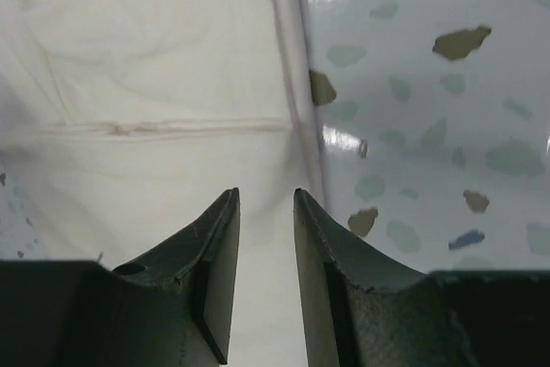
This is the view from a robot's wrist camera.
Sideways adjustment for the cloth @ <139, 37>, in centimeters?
Left by 7 cm
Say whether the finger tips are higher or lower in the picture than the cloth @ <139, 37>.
Lower
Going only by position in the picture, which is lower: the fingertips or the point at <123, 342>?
The point at <123, 342>
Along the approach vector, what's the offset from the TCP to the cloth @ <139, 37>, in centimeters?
10 cm
